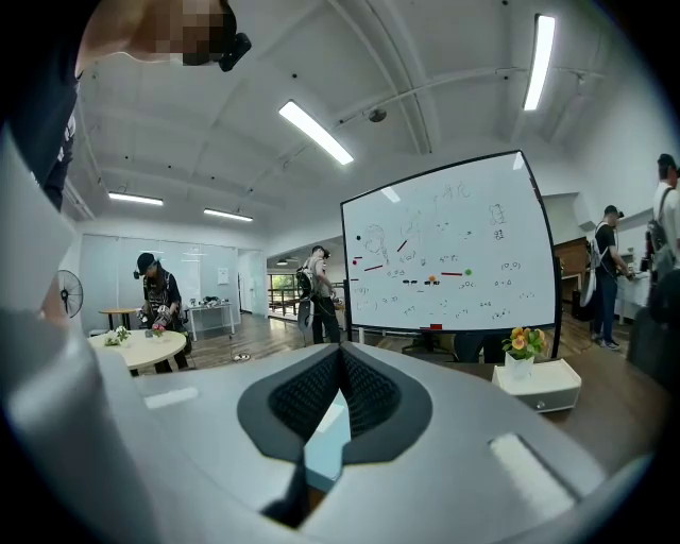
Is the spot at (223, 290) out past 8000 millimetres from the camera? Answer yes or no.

no

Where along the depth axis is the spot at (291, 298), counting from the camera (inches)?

about 202.0 inches

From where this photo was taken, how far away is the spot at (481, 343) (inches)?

about 28.5 inches

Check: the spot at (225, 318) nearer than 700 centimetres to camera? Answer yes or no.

yes

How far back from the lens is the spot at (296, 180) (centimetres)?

about 397.3 centimetres

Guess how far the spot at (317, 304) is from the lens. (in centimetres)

about 233.5 centimetres

